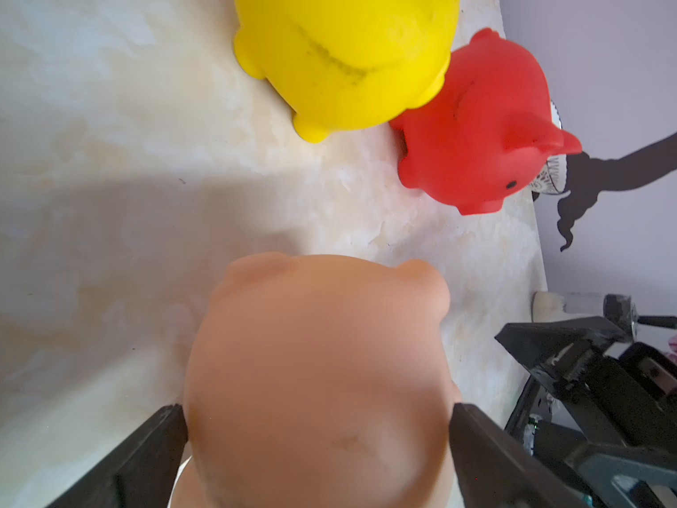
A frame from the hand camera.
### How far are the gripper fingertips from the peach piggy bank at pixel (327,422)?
1.9 centimetres

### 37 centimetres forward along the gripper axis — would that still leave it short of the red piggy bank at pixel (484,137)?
no

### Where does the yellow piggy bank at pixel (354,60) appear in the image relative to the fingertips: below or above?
above

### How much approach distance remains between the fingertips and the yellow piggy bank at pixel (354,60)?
8.9 centimetres

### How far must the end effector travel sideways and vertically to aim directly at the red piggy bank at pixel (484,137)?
11.5 centimetres to the right, 6.4 centimetres up

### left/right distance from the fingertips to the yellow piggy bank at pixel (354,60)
1.7 centimetres to the right

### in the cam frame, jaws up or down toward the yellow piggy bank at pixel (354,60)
up

